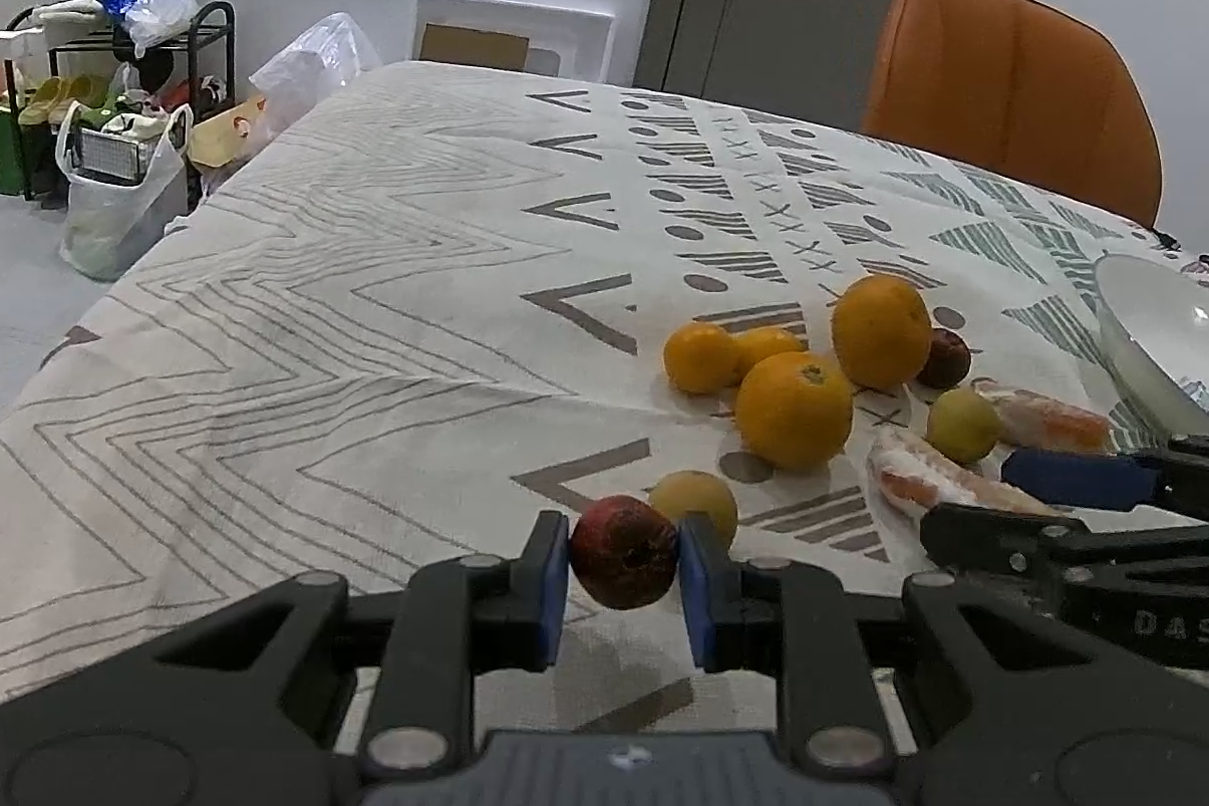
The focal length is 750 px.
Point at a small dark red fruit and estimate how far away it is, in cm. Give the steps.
Position in the image: (621, 549)
Edges: (624, 496), (624, 609)
Span in the image = 609 - 496 = 113 px
Real span ≈ 2.2 cm
Distance = focal length * real span / span in the image = 750 * 2.2 / 113 = 14.6 cm
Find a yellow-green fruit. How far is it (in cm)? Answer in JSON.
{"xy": [961, 427], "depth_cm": 24.8}
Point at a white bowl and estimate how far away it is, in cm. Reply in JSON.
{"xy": [1200, 367], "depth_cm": 35.7}
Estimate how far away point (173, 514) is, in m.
0.17
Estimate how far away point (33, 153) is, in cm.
142.1
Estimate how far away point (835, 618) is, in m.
0.09
